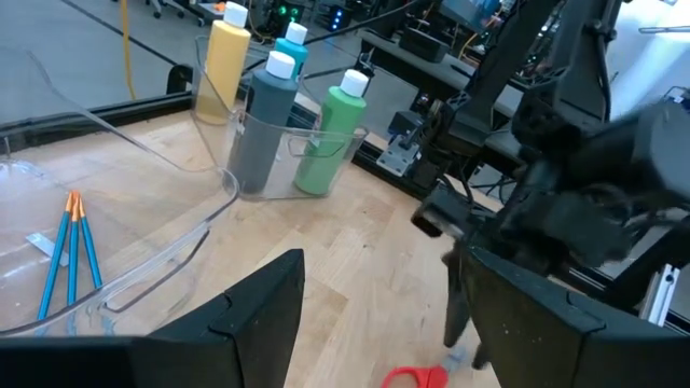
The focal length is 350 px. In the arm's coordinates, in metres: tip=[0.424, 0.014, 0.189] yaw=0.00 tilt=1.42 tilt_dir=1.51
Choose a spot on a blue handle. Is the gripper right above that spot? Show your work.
Blue handle: pixel (66, 216)
Spot straight below the gripper: below the picture
Offset right in the picture: about -0.191 m
Offset up in the picture: about 0.156 m
Picture right, in the arm's axes = (cos(yaw), sin(yaw)) = (cos(0.00), sin(0.00)) = (1.000, 0.000)
Picture up, in the arm's axes = (-sin(yaw), cos(yaw)) = (0.000, 1.000)
Move = offset right * picture right + offset up * picture up = -0.191 * (1.000, 0.000) + 0.156 * (0.000, 1.000) = (-0.191, 0.156) m
Goal = tip + move = (0.424, 0.014) + (-0.191, 0.156) = (0.233, 0.170) m
Distance to move = sqrt((-0.191)^2 + 0.156^2) = 0.247 m
Lined up (within 0.02 m)? 0.247 >= 0.02, so no
